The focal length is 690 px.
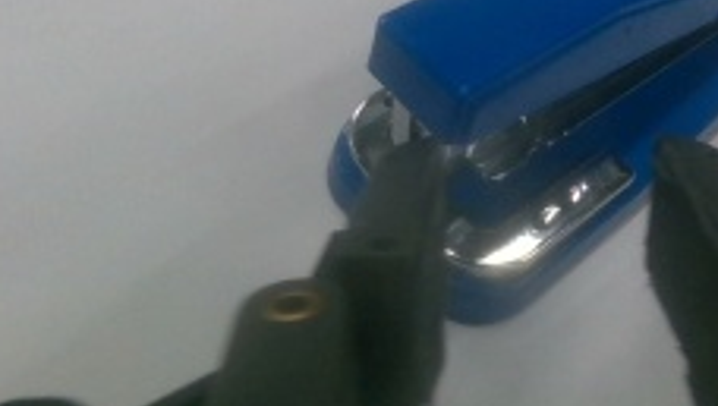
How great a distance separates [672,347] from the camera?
139 millimetres

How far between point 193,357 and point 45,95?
0.258 ft

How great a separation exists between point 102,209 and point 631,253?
0.118 m

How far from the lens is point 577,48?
0.115m

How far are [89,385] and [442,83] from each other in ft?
0.291

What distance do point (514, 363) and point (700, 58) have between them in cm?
9.3

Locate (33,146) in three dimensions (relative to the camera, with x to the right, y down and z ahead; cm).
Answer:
(-7.3, -1.3, 17.0)

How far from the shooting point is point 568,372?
0.451ft

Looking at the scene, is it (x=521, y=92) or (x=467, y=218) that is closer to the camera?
(x=521, y=92)

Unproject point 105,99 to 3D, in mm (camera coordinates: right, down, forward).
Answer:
(-60, -26, 177)

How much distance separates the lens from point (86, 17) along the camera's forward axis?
0.628ft

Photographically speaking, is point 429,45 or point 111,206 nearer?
point 429,45

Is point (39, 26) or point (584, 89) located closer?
point (584, 89)

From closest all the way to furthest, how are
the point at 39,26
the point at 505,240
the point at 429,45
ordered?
the point at 429,45 < the point at 505,240 < the point at 39,26

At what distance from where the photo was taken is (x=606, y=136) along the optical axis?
14.7cm

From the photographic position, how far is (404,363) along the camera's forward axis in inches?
3.06

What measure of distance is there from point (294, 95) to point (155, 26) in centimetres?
4.4

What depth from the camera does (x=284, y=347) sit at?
6.8 cm

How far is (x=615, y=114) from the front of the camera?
0.484 ft

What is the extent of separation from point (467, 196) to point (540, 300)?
3.0 cm

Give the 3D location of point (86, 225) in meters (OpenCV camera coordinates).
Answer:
(-0.057, 0.004, 0.159)

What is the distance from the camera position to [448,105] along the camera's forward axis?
10.7cm

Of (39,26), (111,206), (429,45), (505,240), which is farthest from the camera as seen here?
(39,26)
